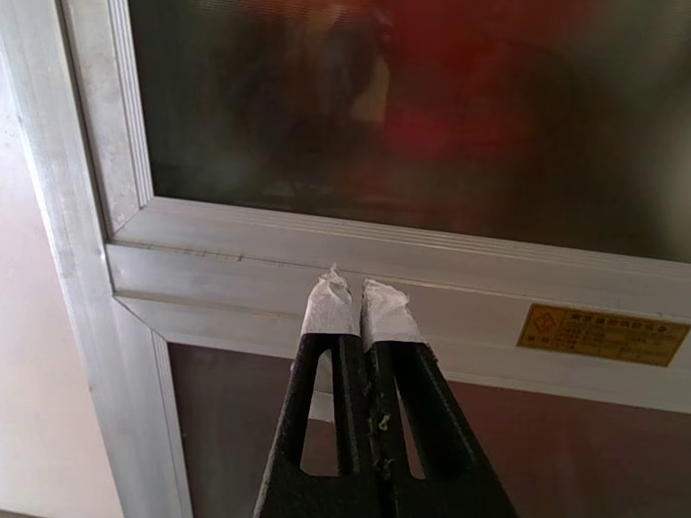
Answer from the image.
How far is the silver crossbar from where the picture was taken? Reply in plain English.
Answer:
The camera is separated from the silver crossbar by 343 mm.
Before I go further, how long is the orange label? Reply in plain English.
Answer:
From one end to the other, the orange label is roughly 92 mm.
I'm wondering how far the silver crossbar is from the orange label. Reply in plain English.
Answer:
The actual distance between the orange label and the silver crossbar is close to 73 mm.
